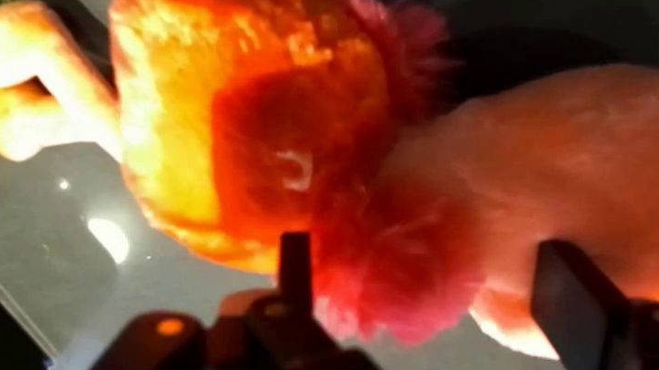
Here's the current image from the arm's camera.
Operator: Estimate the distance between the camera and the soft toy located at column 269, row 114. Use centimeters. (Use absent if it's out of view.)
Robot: 15.3
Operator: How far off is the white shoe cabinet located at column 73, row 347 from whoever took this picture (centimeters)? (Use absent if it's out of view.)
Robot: absent
